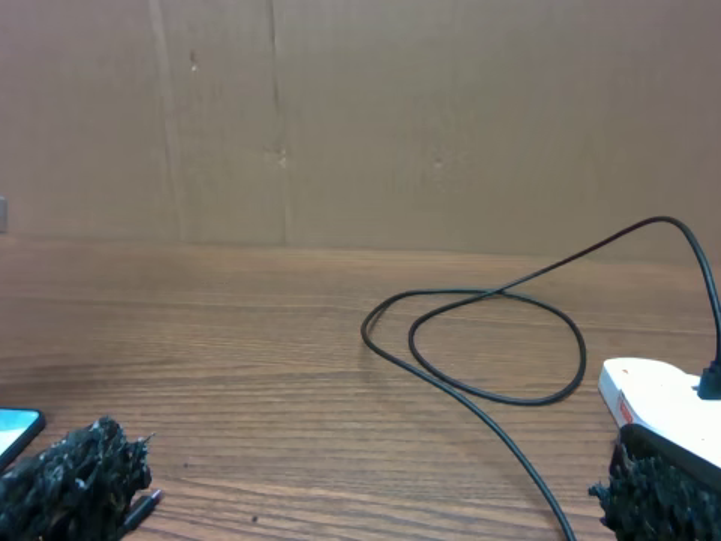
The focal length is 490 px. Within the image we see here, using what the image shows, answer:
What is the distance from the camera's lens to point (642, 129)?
0.534m

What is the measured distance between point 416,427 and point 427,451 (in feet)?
0.073

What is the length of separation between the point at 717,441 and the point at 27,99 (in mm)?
769

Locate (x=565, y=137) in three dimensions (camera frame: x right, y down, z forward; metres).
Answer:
(0.235, -0.152, 0.549)

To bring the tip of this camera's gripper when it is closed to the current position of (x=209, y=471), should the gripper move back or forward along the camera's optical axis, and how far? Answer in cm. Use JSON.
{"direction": "forward", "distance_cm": 22.6}

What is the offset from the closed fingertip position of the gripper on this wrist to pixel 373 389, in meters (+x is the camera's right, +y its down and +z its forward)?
(0.007, 0.061, 0.294)

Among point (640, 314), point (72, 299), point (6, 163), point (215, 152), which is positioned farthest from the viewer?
point (6, 163)

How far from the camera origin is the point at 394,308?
19.81 inches

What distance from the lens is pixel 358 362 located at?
42.2 cm

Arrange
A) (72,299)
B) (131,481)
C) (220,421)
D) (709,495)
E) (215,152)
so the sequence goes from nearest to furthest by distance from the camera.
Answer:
(709,495) → (131,481) → (220,421) → (72,299) → (215,152)

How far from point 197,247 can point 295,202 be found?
14.7cm

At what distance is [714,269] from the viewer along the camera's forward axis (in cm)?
57.5

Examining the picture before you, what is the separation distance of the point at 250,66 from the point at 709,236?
0.586m

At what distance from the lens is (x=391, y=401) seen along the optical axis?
37.6cm

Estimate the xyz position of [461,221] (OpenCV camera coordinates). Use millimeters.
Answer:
(128, -61, 609)

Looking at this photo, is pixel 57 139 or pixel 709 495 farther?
pixel 57 139

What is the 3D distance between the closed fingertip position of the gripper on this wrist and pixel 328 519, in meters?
0.223

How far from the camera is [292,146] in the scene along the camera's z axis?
594 millimetres

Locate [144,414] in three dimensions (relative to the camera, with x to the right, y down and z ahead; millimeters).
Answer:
(-161, 108, 370)

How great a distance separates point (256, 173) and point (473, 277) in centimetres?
29.7

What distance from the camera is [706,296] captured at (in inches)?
20.24

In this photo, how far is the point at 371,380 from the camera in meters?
0.399

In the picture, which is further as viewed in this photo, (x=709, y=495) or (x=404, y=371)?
(x=404, y=371)

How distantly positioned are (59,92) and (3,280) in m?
0.234

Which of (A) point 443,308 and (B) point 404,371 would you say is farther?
(A) point 443,308

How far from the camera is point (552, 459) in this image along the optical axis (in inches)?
12.69

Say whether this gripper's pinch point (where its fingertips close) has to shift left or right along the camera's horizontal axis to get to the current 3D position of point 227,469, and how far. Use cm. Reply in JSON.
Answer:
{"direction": "left", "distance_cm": 9.0}
